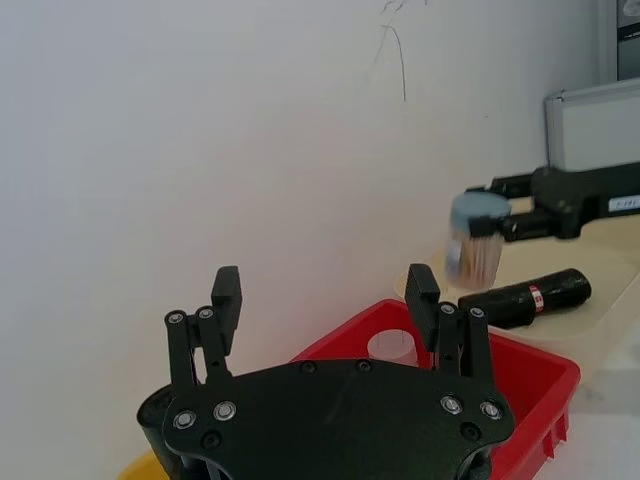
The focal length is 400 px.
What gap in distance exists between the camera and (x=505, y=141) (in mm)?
806

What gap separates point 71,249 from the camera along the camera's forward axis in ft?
1.147

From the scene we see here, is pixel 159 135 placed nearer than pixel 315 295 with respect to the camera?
Yes

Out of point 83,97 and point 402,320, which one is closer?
point 83,97

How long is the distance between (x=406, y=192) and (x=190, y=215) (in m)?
0.367

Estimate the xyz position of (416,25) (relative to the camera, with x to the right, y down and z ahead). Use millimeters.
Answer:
(147, -327, 589)

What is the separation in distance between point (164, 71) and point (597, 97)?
0.840 meters

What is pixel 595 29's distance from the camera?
1.007 m

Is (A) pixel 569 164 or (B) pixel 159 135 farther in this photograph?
(A) pixel 569 164

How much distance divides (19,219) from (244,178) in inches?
8.41

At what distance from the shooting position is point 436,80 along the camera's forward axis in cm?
64.1

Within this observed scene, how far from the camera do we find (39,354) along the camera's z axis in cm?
34.1

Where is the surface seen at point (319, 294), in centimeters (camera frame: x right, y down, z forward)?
(0.1, 7.4, 55.0)

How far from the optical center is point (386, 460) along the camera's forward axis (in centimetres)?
9.5

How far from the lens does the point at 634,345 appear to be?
498mm

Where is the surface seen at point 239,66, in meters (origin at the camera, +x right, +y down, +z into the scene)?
(-0.086, -0.190, 0.424)

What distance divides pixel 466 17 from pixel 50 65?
0.628 m

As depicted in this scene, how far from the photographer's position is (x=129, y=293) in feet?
1.265

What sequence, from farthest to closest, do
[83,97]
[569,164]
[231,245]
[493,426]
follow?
[569,164] → [231,245] → [83,97] → [493,426]

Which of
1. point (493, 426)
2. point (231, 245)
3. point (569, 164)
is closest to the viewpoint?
point (493, 426)

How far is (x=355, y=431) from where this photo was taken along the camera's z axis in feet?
0.333

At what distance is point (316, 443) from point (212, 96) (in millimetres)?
389

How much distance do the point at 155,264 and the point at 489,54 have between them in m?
0.688
